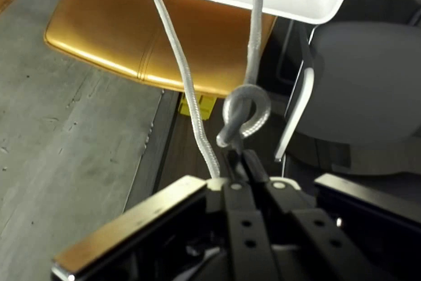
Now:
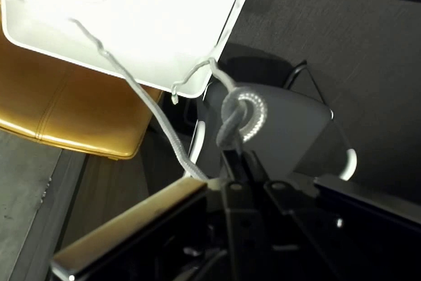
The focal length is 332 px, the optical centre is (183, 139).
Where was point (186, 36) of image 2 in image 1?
out of view
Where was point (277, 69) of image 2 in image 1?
[399, 7]
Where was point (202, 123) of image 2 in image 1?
[309, 69]
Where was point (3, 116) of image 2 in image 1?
[105, 54]
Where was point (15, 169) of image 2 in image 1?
[117, 114]
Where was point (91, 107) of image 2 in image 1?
[194, 43]
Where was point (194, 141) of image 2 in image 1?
[299, 92]
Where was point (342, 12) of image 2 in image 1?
out of view
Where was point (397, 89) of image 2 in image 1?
out of view
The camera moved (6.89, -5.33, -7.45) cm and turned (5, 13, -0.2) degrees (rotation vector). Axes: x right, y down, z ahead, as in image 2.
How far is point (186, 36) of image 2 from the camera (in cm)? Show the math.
In image 1: out of view, so can't triangulate
Estimated depth ≈ 72.5 cm
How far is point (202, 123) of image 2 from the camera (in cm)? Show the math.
In image 1: (309, 69)
Lens distortion: small
Without the rotation = (309, 69) rotated by (-5, -13, 0.2) degrees = (227, 102)
Disparity in x = 227 - 202 = 25 px
Pixels from centre = 227 - 183 = 44 px
Depth = (focal length · move right - pixels from centre · move ahead) / disparity = (332 · 6.89 - 44 · (-7.45)) / 25 = (2287.48 - (-327.8)) / 25 = 2615.28 / 25 = 104.6 cm
